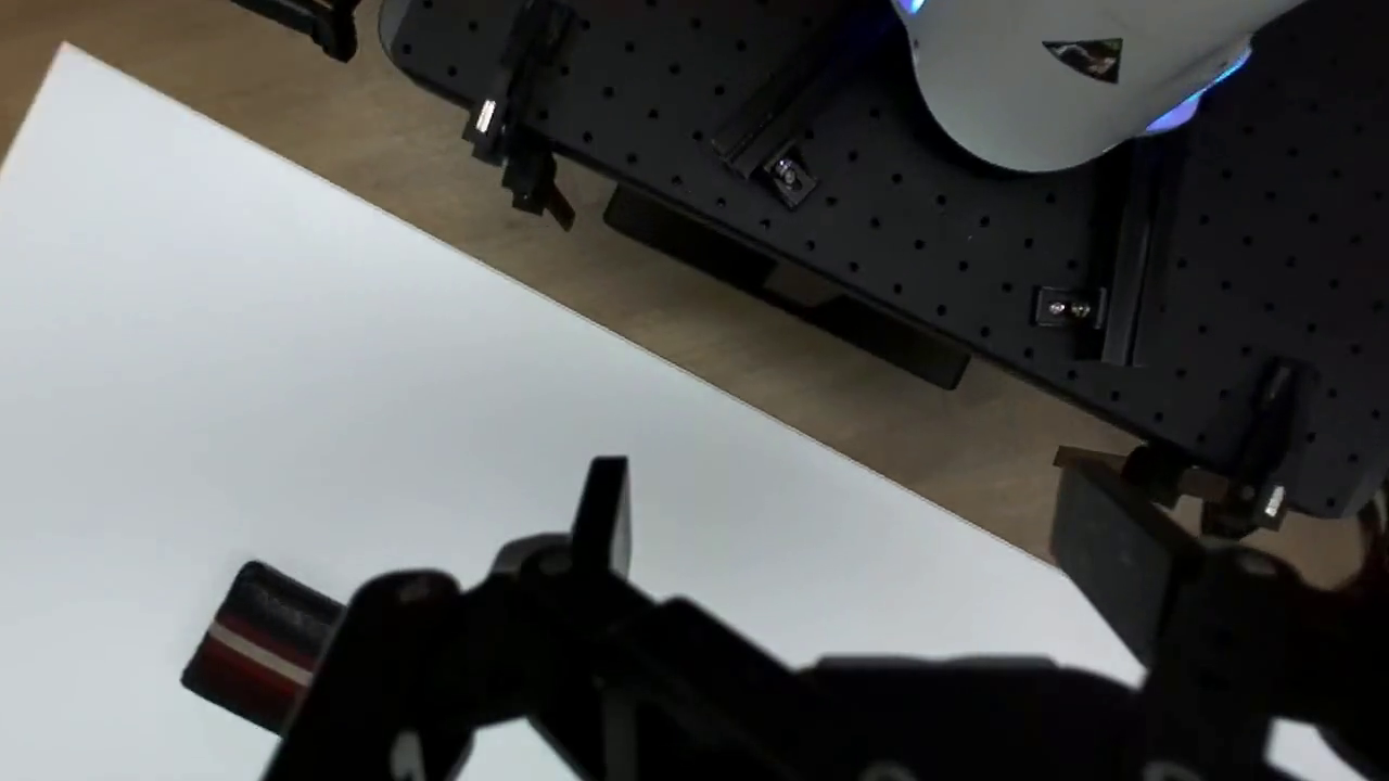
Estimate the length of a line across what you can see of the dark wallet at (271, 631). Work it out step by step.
Real span ≈ 8.8 cm
Edges: (230, 711), (296, 583)
Span in the image = √((296 − 230)² + (711 − 583)²) = 144 px
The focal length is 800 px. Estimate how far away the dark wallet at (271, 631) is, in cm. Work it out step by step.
Distance = focal length × real span / span in the image = 800 × 8.8 / 144 = 48.9 cm
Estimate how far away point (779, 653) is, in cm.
53.4
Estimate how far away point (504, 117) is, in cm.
45.7
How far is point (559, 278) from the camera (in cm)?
131.8
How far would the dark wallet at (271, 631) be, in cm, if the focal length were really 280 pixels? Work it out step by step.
Distance = focal length × real span / span in the image = 280 × 8.8 / 144 = 17.1 cm
